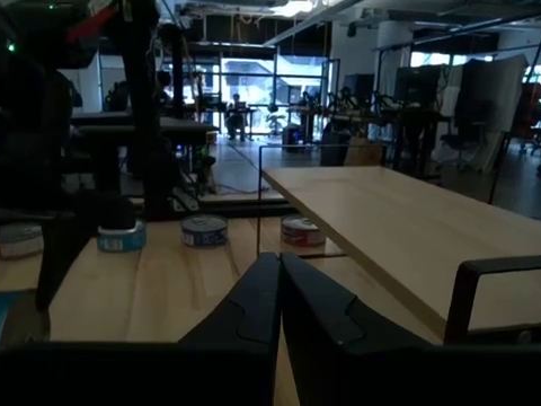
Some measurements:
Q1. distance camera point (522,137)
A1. It's roughly 380.6 cm from the lens.

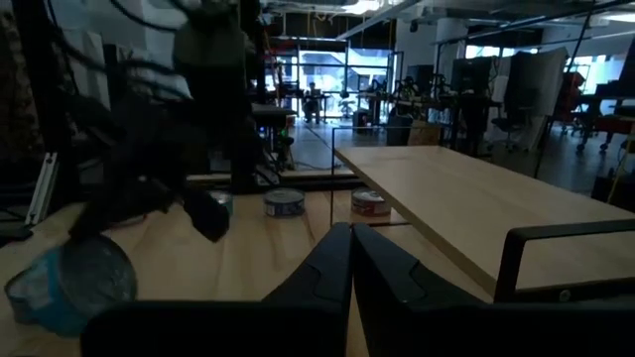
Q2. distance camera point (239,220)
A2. It's roughly 60.4 cm from the lens.

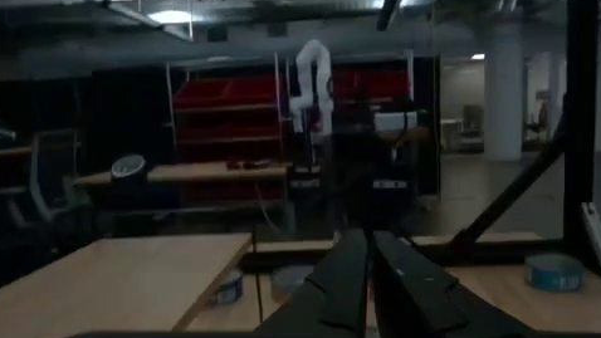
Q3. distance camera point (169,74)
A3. It's roughly 395.4 cm from the lens.

